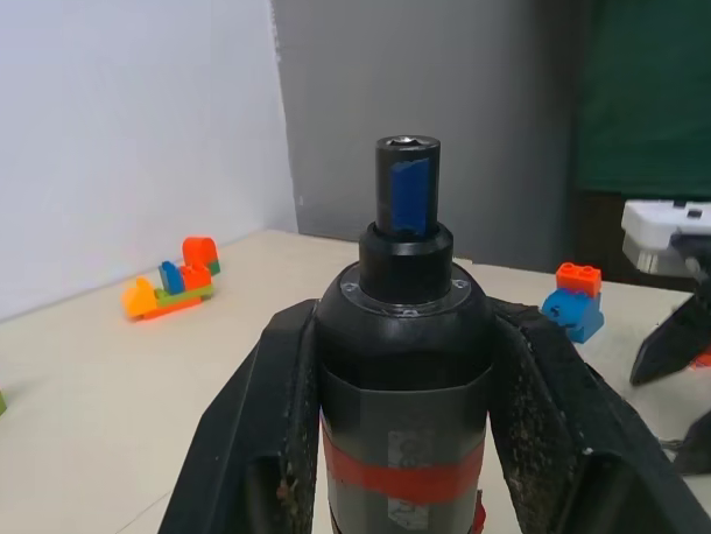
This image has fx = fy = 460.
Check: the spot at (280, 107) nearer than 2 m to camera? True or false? True.
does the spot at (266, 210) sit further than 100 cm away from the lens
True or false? False.
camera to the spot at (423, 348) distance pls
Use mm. It's 72 mm away.
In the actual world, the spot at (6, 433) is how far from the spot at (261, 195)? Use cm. Approximately 55.3 cm.
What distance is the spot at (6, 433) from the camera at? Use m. That's 0.321 m.
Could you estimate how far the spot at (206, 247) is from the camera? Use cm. Looks like 59.4 cm.
